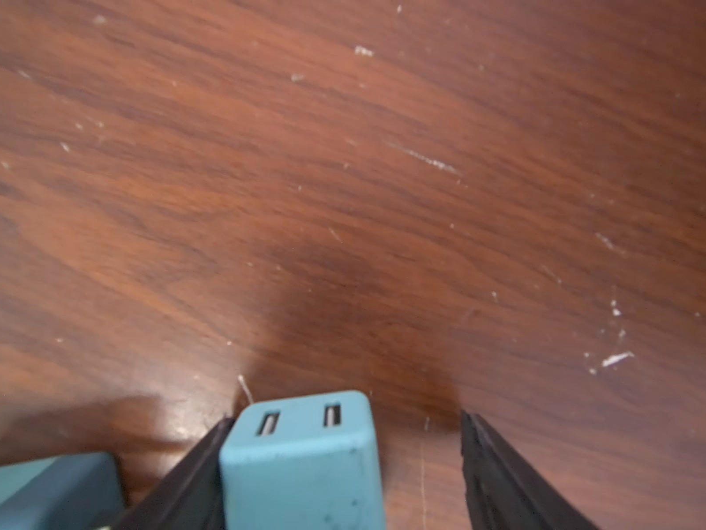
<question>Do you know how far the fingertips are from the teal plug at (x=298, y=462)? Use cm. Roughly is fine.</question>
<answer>Distance is 3 centimeters.</answer>
